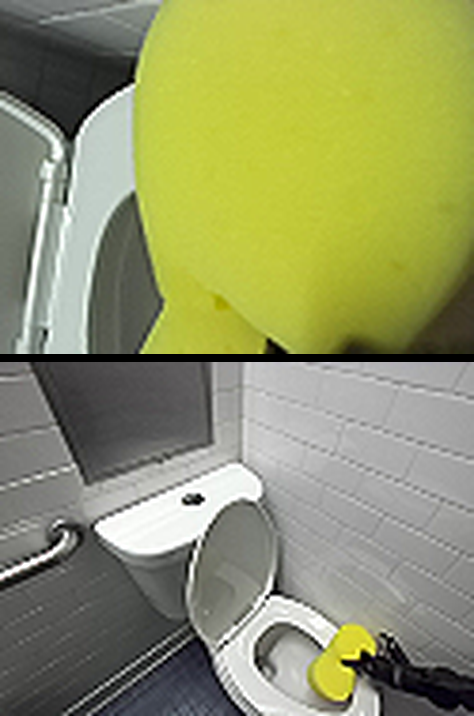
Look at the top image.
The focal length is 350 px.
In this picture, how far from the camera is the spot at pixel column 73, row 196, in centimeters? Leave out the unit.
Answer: 35.9
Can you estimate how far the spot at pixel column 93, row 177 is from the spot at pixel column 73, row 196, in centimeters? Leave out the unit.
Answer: 3.9
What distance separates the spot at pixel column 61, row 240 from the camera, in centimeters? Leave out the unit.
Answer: 35.8
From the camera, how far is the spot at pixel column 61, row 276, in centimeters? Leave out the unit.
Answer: 35.5
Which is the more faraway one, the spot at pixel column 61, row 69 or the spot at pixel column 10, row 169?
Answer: spot at pixel column 61, row 69
